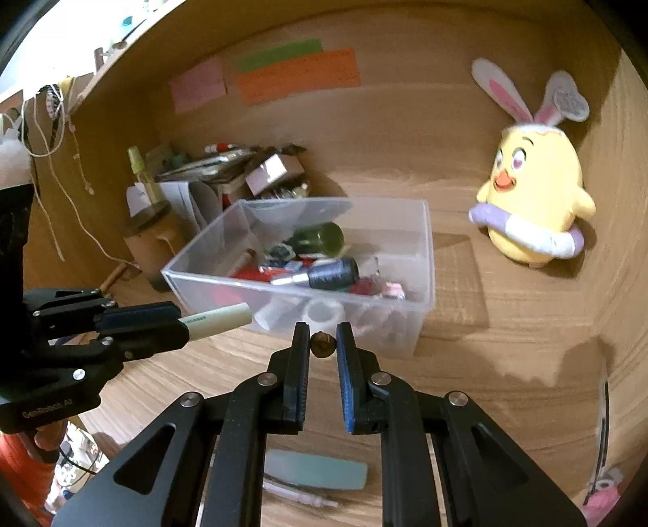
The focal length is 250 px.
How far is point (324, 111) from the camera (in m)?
0.338
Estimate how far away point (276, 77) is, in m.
0.317
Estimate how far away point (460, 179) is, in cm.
33.4
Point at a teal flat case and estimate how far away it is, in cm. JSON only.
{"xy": [316, 470], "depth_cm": 12.5}
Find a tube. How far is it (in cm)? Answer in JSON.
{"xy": [219, 320], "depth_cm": 14.5}
